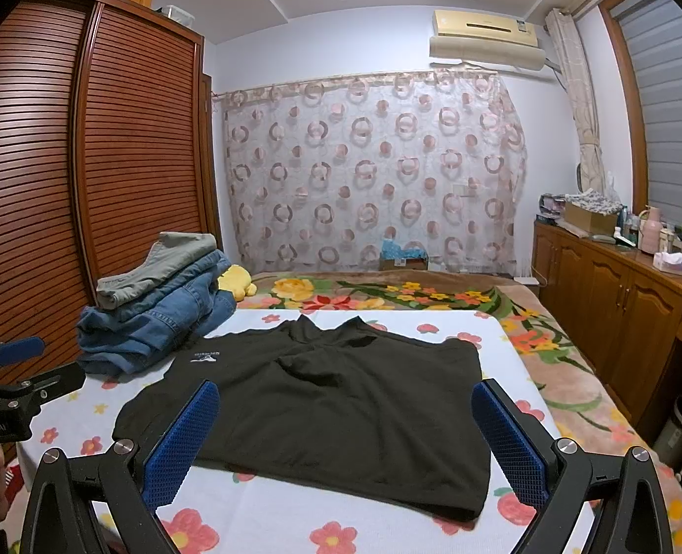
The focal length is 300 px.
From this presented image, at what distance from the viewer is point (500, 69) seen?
5.412 feet

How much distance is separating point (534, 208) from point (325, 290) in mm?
1576

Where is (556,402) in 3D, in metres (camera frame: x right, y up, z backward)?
(0.468, -0.262, -0.521)

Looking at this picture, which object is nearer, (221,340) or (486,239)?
(221,340)

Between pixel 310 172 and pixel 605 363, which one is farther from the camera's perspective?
pixel 310 172

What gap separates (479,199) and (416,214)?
456 mm

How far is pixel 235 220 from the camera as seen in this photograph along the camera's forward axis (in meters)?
2.425

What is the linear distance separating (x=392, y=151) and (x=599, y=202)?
1.385m

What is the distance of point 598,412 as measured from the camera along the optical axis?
1.494 ft

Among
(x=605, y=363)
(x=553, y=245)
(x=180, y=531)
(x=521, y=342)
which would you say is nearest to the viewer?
(x=180, y=531)

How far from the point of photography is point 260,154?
7.281 feet

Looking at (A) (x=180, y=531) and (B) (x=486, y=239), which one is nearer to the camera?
(A) (x=180, y=531)

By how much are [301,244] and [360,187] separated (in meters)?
0.605

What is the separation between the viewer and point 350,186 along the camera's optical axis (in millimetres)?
2147

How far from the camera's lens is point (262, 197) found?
231.0cm

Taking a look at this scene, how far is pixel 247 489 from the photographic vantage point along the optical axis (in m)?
0.167

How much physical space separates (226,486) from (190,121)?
60.70 inches

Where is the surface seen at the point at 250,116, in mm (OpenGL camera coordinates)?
(-696, 1254, -2149)

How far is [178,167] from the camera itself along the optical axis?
121.6 cm

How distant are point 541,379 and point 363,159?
1.835m

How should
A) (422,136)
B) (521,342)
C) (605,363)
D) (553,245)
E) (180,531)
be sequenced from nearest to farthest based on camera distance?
(180,531)
(521,342)
(605,363)
(553,245)
(422,136)

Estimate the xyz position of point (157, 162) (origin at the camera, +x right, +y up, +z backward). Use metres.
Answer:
(-0.751, 0.485, -1.078)

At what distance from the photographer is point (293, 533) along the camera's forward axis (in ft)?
0.442
